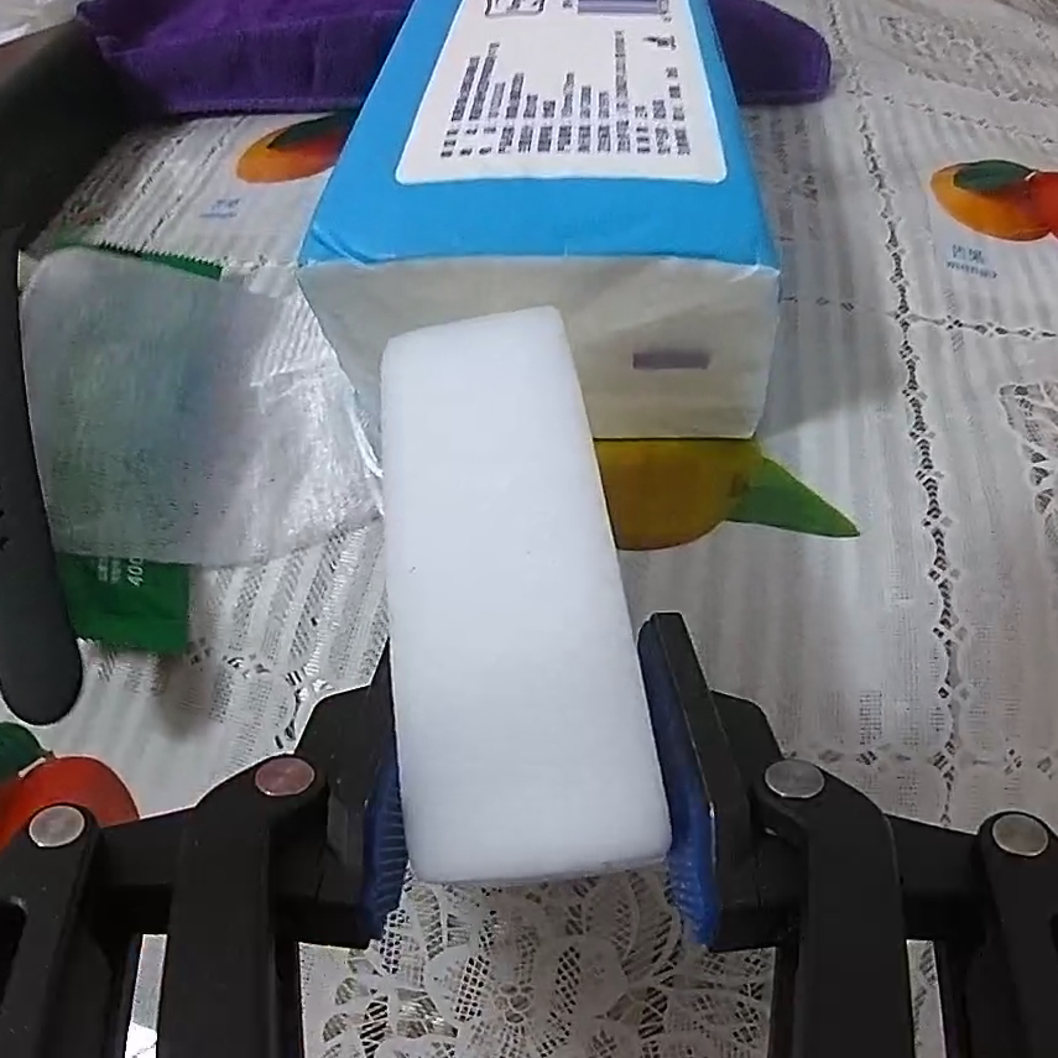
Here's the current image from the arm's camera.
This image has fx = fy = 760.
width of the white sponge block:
3 centimeters.
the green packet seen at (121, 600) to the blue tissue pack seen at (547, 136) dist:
13 centimeters.
